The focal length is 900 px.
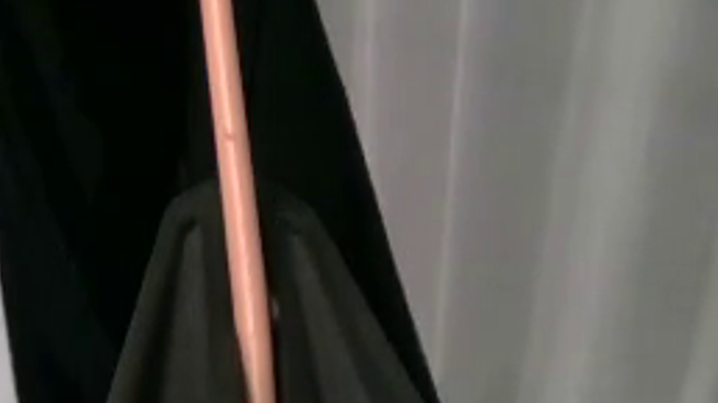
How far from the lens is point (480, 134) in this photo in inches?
50.47

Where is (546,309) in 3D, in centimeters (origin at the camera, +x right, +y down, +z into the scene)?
(25.0, 15.1, 132.7)

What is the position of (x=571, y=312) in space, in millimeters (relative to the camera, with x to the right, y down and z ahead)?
(276, 151, 1298)

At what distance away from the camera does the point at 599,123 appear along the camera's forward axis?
117.3cm

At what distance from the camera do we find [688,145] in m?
1.12

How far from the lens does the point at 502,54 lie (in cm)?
121.6

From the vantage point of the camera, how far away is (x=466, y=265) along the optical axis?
1383 millimetres

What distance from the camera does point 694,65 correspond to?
107.9 centimetres

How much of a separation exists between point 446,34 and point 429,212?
27.1 centimetres

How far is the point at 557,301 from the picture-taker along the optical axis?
4.293 feet

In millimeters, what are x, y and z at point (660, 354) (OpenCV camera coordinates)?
(372, 196, 1246)

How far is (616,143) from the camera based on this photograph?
3.837ft

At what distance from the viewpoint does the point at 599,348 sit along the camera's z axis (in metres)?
1.29
